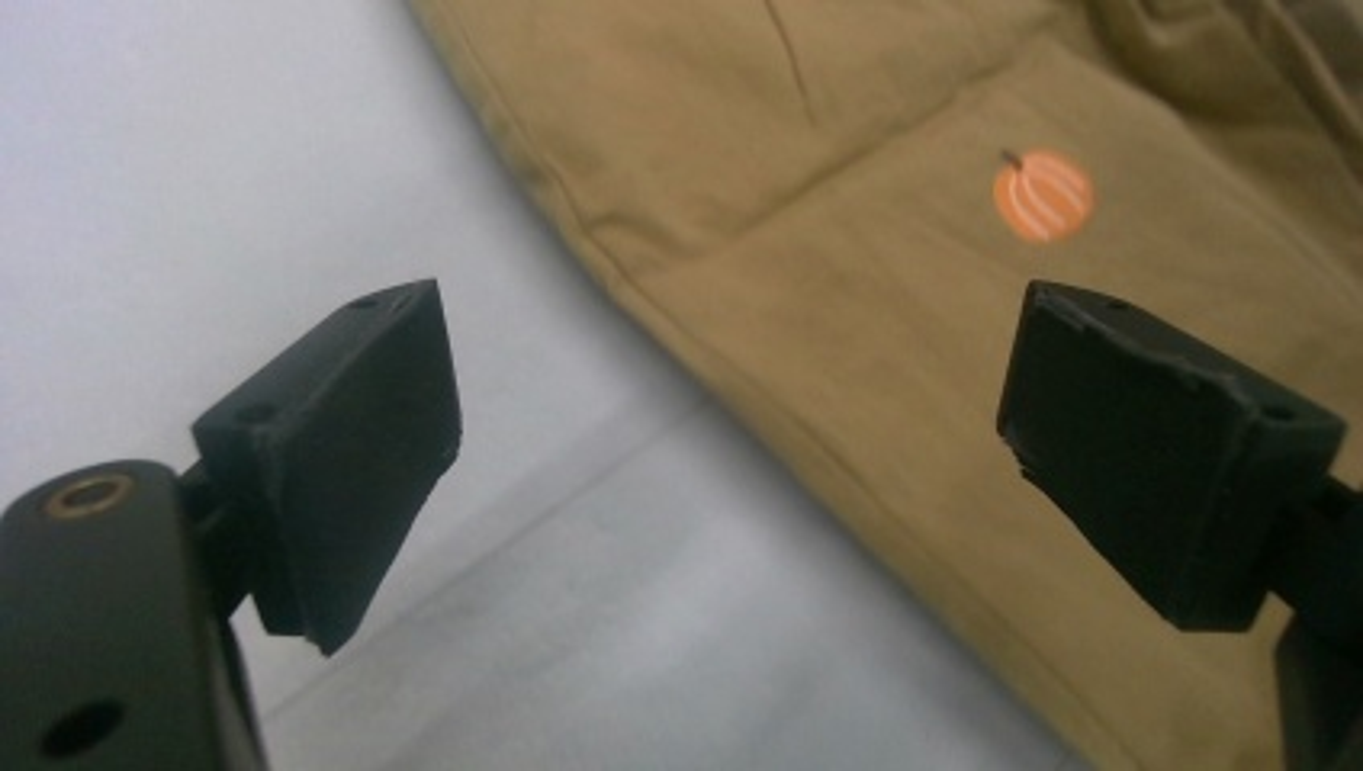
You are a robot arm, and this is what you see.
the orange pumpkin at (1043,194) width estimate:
2.6 cm
